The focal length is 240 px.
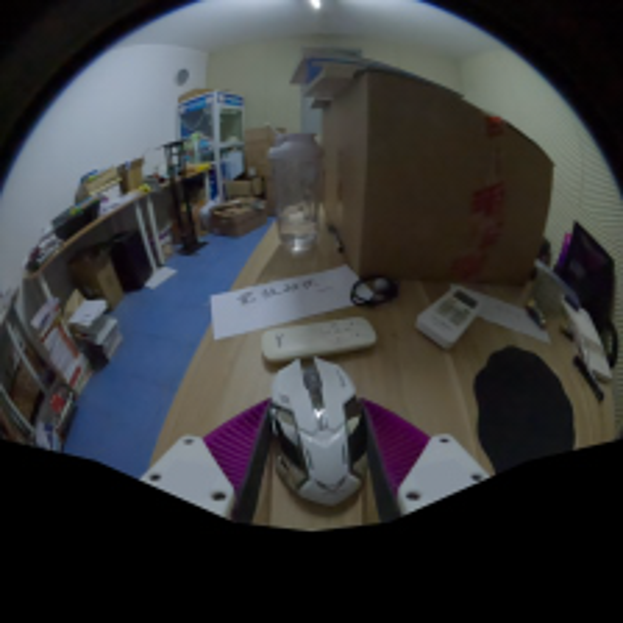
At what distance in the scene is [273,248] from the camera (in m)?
0.448

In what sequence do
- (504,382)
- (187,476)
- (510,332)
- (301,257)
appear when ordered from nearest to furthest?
(187,476) < (504,382) < (510,332) < (301,257)

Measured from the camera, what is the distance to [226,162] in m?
2.609

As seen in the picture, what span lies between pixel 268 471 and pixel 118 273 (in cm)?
214.9

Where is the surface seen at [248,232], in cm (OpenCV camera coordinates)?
(-67.3, -84.1, 245.1)

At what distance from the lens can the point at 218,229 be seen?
2.406 meters

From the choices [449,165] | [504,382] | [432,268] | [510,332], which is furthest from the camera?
[432,268]

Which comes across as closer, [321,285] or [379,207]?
[379,207]

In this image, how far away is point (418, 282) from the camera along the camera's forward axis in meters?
0.360

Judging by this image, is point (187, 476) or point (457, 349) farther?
point (457, 349)

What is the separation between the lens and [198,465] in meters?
0.084

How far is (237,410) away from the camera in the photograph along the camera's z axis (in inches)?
7.79

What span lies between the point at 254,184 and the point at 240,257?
4.148 ft

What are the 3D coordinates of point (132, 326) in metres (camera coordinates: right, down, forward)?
(-1.221, 0.107, 1.314)

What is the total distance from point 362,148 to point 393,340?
0.794 ft

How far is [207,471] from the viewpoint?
81 mm

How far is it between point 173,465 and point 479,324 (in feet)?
1.200

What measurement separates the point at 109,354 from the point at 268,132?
9.376ft

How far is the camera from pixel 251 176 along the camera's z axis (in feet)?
8.840

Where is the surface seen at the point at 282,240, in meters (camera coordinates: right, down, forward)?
(-0.055, -0.131, 0.439)

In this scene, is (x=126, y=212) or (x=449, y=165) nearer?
(x=449, y=165)

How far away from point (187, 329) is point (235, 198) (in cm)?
204.9

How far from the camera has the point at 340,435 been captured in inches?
5.20
